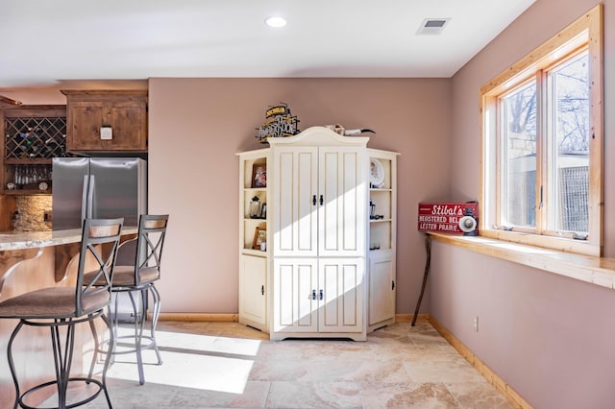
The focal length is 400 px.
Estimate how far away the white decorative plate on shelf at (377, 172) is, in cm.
421.5
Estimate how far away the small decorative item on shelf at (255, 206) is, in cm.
430.5
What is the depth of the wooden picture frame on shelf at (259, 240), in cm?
419.9
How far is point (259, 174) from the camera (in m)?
4.234
